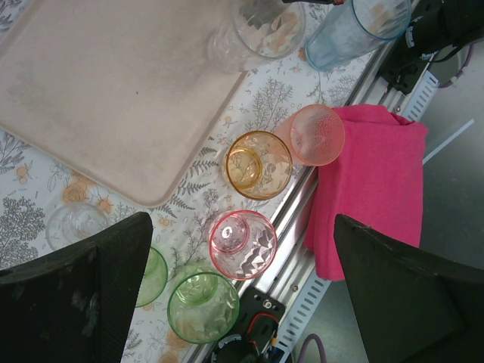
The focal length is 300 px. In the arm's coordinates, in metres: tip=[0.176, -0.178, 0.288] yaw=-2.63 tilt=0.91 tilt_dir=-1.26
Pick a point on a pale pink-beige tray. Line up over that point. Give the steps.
Pale pink-beige tray: at (111, 87)
Spot straight below the gripper: (194, 197)
Error right in the image ≈ -0.112 m
Error up in the image ≈ 0.148 m
Image right, in the arm's axes = (cos(yaw), sin(yaw)) = (cos(-2.63), sin(-2.63)) = (-0.872, -0.490)
Image up, in the arm's axes = (-sin(yaw), cos(yaw)) = (0.490, -0.872)
Move = error right × image right + error up × image up = -0.112 × (-0.872, -0.490) + 0.148 × (0.490, -0.872) = (0.170, -0.074) m
Goal = tip + move = (0.176, -0.178) + (0.170, -0.074) = (0.346, -0.252) m
Distance to move = √(0.170² + (-0.074)²) = 0.185 m
Lined up before moving (within 0.02 m)? 0.185 ≥ 0.02, so no
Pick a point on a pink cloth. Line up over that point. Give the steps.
Pink cloth: at (372, 184)
Spot straight below the gripper: (194, 197)
Error right in the image ≈ 0.258 m
Error up in the image ≈ 0.019 m
Image right, in the arm's axes = (cos(yaw), sin(yaw)) = (cos(-2.63), sin(-2.63)) = (-0.872, -0.490)
Image up, in the arm's axes = (-sin(yaw), cos(yaw)) = (0.490, -0.872)
Move = error right × image right + error up × image up = 0.258 × (-0.872, -0.490) + 0.019 × (0.490, -0.872) = (-0.216, -0.143) m
Goal = tip + move = (0.176, -0.178) + (-0.216, -0.143) = (-0.040, -0.321) m
Distance to move = √((-0.216)² + (-0.143)²) = 0.259 m
Lined up before moving (within 0.02 m)? 0.259 ≥ 0.02, so no
